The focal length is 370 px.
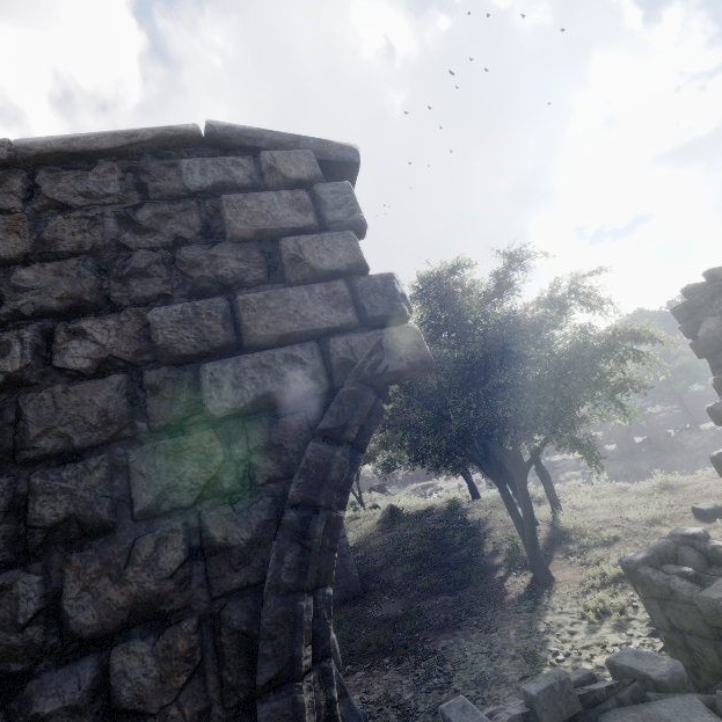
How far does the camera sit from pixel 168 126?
2.84m

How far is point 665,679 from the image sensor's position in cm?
438

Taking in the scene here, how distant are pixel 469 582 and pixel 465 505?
10331 mm

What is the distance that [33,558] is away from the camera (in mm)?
1615

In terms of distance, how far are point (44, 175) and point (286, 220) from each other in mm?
1646

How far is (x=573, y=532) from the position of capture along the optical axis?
42.6 feet

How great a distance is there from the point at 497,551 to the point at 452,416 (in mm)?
6781

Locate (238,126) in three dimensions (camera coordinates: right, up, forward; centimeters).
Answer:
(-97, 185, 293)

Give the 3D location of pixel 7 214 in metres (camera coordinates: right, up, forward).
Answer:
(-2.23, 0.92, 2.33)

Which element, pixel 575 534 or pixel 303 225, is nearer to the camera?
pixel 303 225

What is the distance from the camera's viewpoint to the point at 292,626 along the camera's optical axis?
164cm

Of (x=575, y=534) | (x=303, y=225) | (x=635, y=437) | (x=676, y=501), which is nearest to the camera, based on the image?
(x=303, y=225)

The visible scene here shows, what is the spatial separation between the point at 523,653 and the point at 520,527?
392cm

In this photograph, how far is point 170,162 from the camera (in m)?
2.73

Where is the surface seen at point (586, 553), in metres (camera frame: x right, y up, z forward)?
(7.08, -6.03, 11.67)

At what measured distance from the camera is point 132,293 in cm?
223

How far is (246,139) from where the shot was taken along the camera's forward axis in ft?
9.54

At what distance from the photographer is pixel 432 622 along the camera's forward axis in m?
10.5

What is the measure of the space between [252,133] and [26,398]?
240 centimetres

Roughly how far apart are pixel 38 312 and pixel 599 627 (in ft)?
36.6

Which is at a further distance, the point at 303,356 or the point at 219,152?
the point at 219,152

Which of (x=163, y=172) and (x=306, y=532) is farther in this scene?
(x=163, y=172)

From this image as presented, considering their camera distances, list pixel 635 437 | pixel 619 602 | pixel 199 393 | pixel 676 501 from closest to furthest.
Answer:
pixel 199 393
pixel 619 602
pixel 676 501
pixel 635 437
